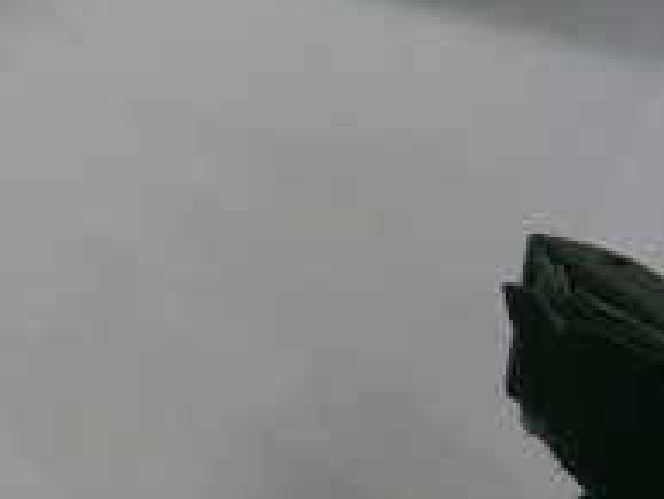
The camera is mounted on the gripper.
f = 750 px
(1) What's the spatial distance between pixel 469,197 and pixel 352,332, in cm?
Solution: 4.8
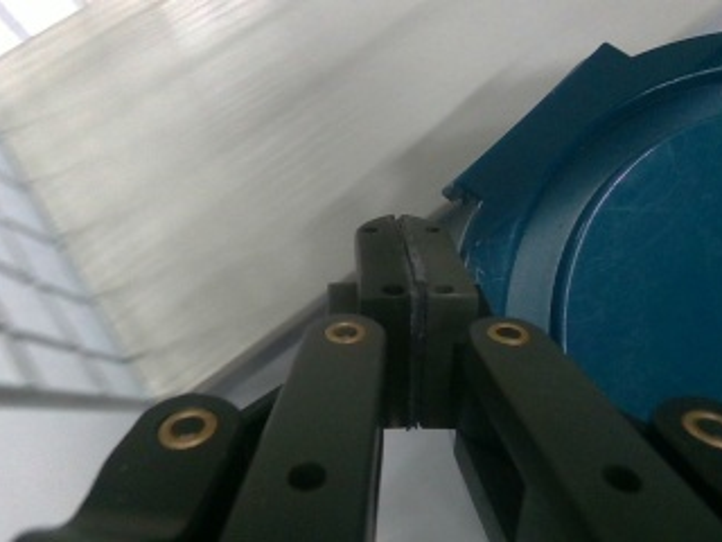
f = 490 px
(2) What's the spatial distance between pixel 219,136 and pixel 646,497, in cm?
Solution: 16.3
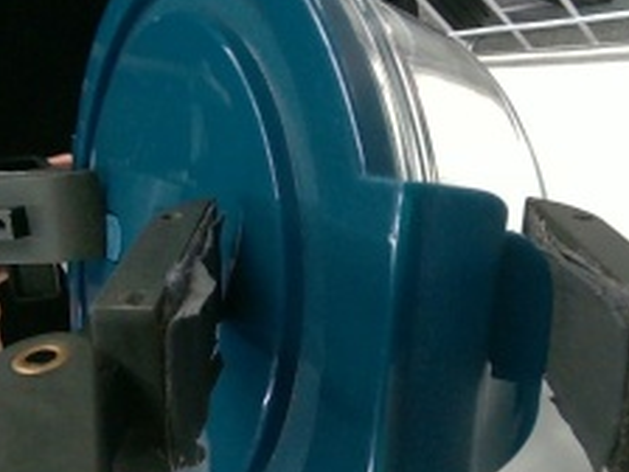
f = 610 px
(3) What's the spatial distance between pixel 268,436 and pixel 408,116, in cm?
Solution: 5.3
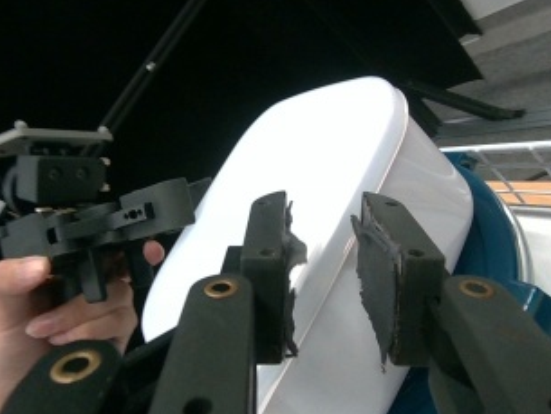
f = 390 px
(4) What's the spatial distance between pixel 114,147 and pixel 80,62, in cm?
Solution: 21.8
